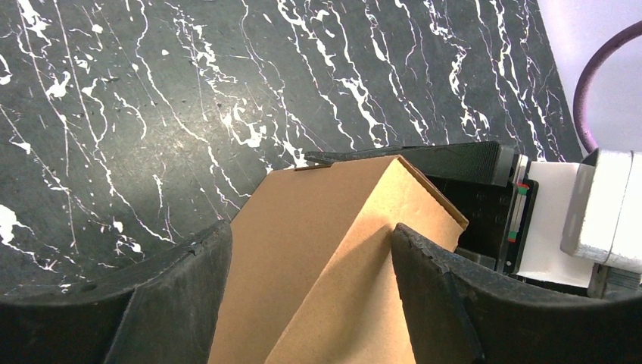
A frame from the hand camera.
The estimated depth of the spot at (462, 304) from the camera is 8 cm.
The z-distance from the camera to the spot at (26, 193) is 23 cm.
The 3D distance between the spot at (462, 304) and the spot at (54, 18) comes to 32 cm.
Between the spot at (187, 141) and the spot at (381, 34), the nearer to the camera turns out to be the spot at (187, 141).
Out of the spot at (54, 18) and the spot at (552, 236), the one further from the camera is the spot at (54, 18).
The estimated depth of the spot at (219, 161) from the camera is 29 cm.
